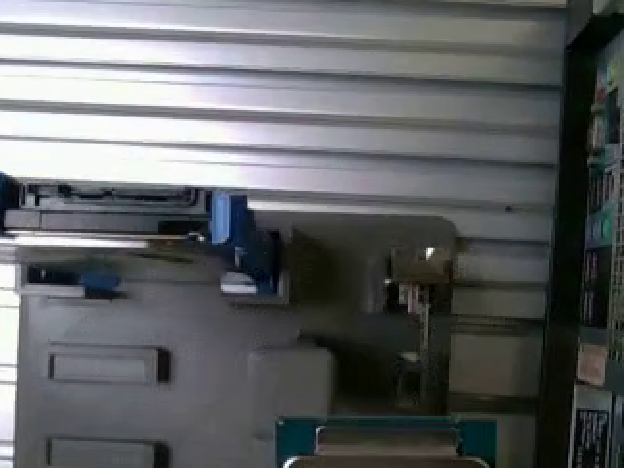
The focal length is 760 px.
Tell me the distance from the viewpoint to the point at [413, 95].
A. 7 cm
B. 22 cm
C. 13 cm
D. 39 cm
D
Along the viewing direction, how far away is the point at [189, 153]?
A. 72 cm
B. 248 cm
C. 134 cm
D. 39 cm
D
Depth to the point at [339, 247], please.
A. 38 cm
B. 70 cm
A
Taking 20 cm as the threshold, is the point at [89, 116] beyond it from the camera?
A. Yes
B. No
A
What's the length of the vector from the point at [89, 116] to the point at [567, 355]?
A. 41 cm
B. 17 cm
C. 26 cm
C
